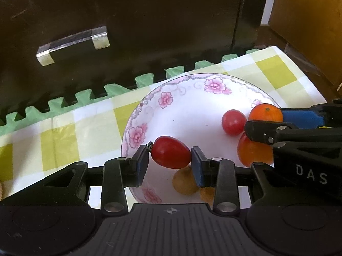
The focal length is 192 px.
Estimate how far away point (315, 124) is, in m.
0.13
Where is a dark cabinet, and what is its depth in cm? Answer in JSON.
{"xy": [126, 10], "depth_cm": 19.8}
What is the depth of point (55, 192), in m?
0.06
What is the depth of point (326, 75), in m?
0.53
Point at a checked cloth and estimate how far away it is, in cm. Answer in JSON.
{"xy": [269, 72], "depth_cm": 27.5}
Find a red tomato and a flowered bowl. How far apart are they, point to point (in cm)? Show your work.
Red tomato: pixel (171, 156), depth ≈ 14.3 cm
Flowered bowl: pixel (172, 97), depth ≈ 22.7 cm
Offset across the image ≈ 4.8 cm
Depth offset = 22.7 − 14.3 = 8.4 cm
Total distance = √(offset across the image² + depth offset²) = √(4.8² + 8.4²) = 9.7 cm
